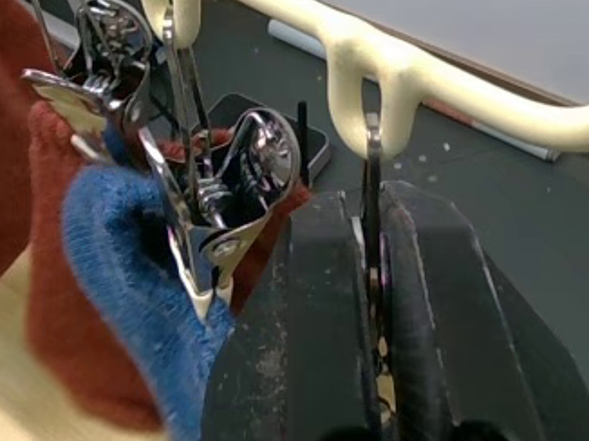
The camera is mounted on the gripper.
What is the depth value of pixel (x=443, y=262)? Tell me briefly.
It's roughly 7.6 centimetres from the lens.

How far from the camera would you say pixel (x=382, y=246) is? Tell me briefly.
About 8.8 centimetres.

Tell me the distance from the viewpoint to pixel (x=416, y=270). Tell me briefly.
Its depth is about 7.7 centimetres.

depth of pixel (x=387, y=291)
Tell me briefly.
The depth is 8.4 centimetres.

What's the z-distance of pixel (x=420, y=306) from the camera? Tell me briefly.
7.3 centimetres, roughly.

